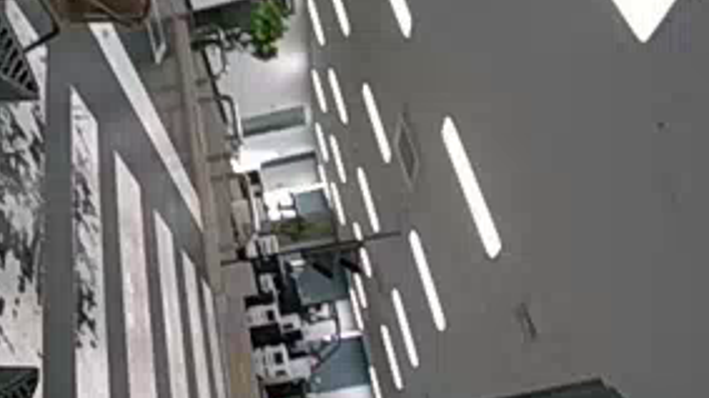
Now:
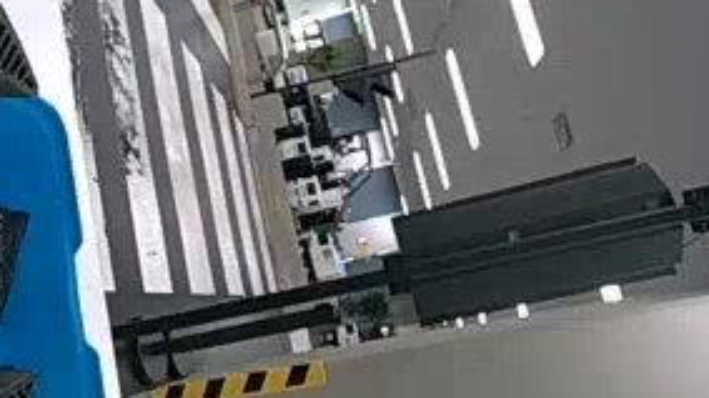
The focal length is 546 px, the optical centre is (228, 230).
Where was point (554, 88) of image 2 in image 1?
[516, 281]
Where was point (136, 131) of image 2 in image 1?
[94, 301]
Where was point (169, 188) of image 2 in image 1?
[123, 362]
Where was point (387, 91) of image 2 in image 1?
[354, 267]
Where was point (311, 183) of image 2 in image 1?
[279, 352]
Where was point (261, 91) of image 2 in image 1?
[232, 258]
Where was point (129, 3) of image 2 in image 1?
[103, 175]
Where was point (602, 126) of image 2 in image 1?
[563, 322]
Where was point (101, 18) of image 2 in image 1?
[73, 188]
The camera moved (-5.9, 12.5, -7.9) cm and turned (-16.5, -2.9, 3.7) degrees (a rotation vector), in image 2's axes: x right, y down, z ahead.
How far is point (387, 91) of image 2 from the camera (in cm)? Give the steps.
Same point in image 1: (354, 267)
Lens distortion: small
Without the rotation = (354, 267) rotated by (16.5, 2.9, -3.7) degrees = (384, 98)
Disparity in y = 98 - 91 = 7 px, too small to triangulate
Depth ≈ 715.5 cm
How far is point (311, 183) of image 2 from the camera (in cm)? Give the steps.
Same point in image 1: (279, 352)
Lens distortion: small
Without the rotation = (279, 352) rotated by (16.5, 2.9, -3.7) degrees = (308, 189)
Disparity in y = 189 - 183 = 6 px, too small to triangulate
Depth ≈ 897.8 cm
